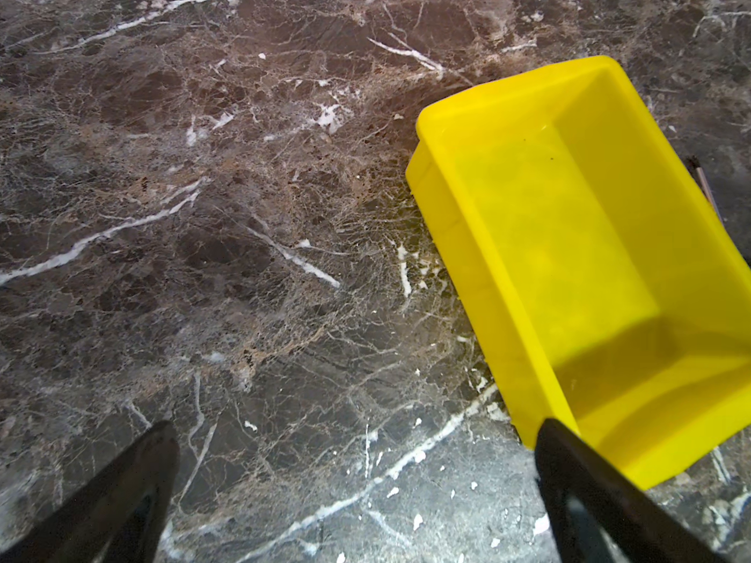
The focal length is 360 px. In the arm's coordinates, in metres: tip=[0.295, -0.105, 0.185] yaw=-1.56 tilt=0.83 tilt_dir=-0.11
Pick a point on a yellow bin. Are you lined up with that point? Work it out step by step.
Yellow bin: at (635, 336)
Going straight down, the gripper lands at: (320, 402)
Offset right in the picture ~ 0.250 m
Offset up in the picture ~ 0.042 m
Picture right, in the arm's axes = (cos(yaw), sin(yaw)) = (cos(-1.56), sin(-1.56)) = (0.011, -1.000)
Picture up, in the arm's axes = (-sin(yaw), cos(yaw)) = (1.000, 0.011)
Move = offset right * picture right + offset up * picture up = 0.250 * (0.011, -1.000) + 0.042 * (1.000, 0.011) = (0.045, -0.250) m
Target = tip + move = (0.295, -0.105) + (0.045, -0.250) = (0.340, -0.355) m
Distance to move = sqrt(0.045**2 + (-0.250)**2) = 0.254 m
Lined up (within 0.02 m)? 0.254 >= 0.02, so no
